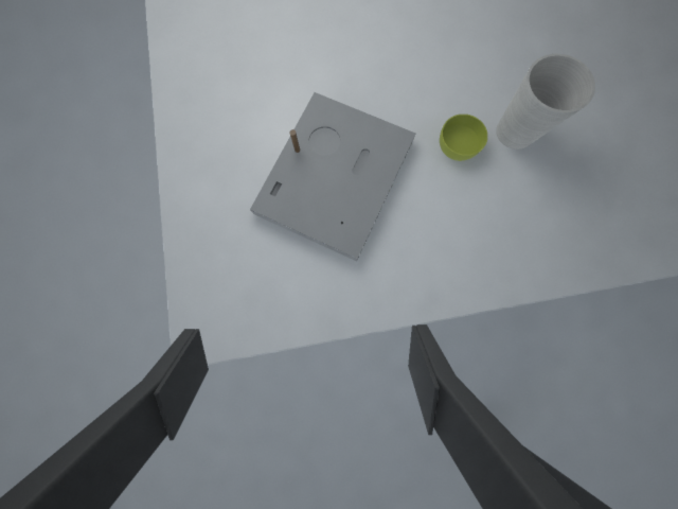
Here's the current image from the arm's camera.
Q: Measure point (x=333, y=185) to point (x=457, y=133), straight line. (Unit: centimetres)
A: 19.9 centimeters
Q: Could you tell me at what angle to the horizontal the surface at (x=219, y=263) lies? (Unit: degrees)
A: 0°
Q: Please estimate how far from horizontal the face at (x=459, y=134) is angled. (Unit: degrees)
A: 0°
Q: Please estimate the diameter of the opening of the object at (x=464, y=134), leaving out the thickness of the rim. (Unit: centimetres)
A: 6.0 centimeters
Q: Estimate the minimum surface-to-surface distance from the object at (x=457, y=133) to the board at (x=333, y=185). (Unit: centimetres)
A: 3.4 centimeters
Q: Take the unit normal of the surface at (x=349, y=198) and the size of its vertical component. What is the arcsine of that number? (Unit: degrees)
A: 90°
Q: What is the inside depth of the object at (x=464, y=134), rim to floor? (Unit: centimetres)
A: 1.9 centimeters
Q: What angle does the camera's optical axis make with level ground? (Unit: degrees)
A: 79°
